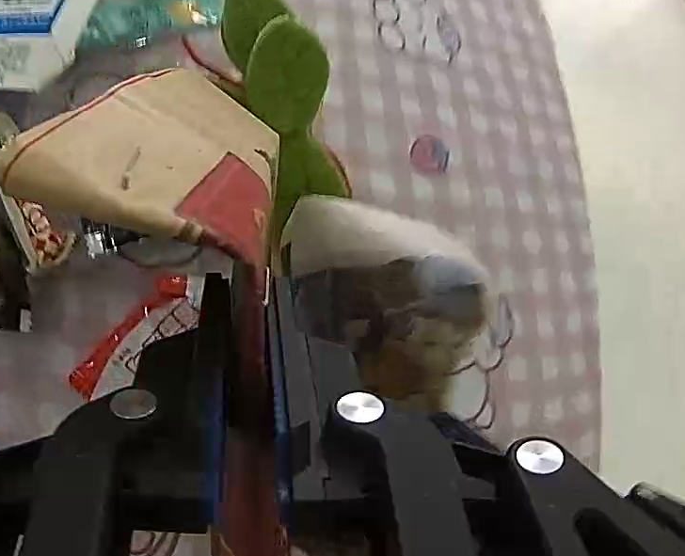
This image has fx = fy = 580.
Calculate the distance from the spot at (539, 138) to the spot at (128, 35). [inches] Around 10.0 in, point to point.
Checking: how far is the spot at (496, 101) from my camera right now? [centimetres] It's about 34.3 cm away.
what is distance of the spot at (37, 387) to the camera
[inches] Close to 7.7 in.
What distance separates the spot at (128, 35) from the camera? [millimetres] It's roughly 246 mm from the lens.
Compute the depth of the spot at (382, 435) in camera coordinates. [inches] About 3.1 in.
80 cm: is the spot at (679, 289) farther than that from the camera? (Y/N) Y
